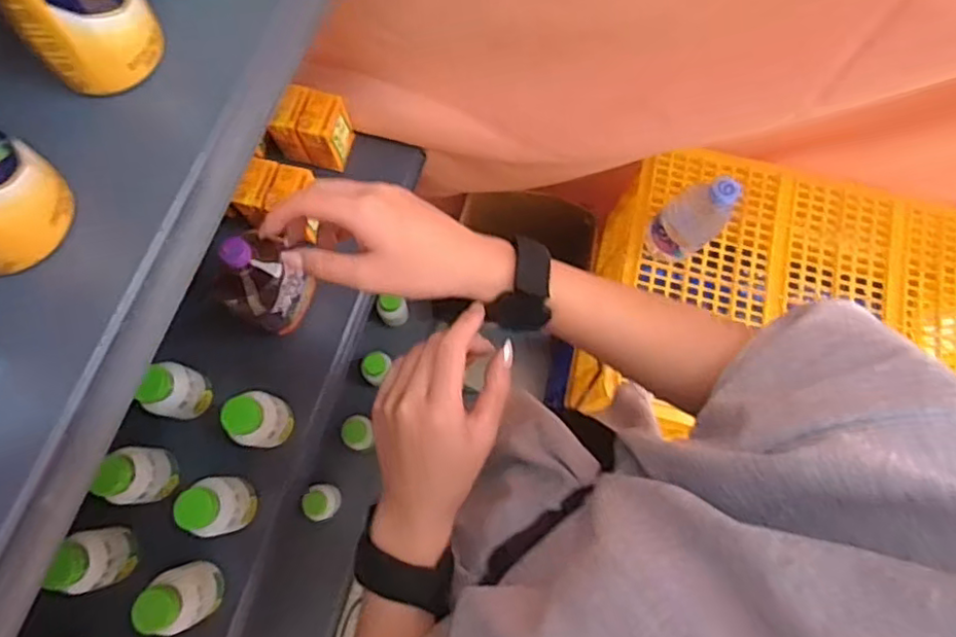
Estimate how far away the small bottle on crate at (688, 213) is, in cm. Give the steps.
Endpoints: (650, 253), (741, 184)
Actual size ≈ 14.6 cm
Apparent size = sqrt((741 - 650)^2 + (253 - 184)^2) = 114 px
Focal length ≈ 630 px
Depth = focal length * actual size / apparent size = 630 * 14.6 / 114 = 80.7 cm
